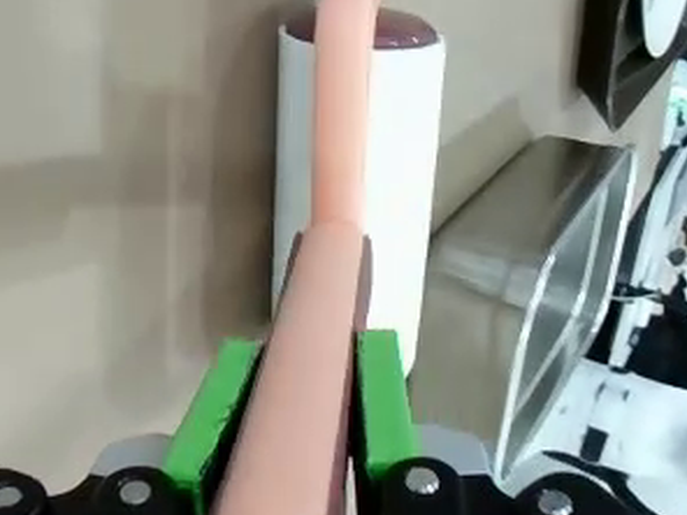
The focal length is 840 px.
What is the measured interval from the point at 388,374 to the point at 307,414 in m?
0.017

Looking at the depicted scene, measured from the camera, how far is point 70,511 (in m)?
0.107

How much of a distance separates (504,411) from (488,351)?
29 mm

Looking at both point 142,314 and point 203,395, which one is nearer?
point 203,395

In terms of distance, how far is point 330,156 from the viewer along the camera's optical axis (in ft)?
0.593

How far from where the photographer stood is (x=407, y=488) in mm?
107

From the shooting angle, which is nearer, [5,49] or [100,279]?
[5,49]

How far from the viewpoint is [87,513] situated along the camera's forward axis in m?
0.107

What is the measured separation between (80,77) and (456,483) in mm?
113

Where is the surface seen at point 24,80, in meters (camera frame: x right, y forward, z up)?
(-0.062, 0.154, 0.034)

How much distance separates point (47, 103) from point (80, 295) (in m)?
0.048

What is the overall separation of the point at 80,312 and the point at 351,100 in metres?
0.079

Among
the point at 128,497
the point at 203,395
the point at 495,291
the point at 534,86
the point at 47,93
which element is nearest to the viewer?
the point at 128,497

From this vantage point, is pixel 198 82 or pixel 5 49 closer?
pixel 5 49

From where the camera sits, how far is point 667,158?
1.930 meters

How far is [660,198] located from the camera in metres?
1.926

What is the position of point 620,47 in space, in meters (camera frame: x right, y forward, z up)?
(0.204, 0.578, 0.148)

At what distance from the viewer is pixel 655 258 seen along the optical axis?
2.110 m

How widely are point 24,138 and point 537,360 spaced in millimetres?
362

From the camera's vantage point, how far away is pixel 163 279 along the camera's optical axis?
21.4 cm

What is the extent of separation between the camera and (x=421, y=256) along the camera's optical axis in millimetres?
234

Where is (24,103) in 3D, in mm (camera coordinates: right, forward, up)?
(-63, 156, 30)

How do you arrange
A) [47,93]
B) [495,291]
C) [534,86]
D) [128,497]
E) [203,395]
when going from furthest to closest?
[534,86], [495,291], [47,93], [203,395], [128,497]
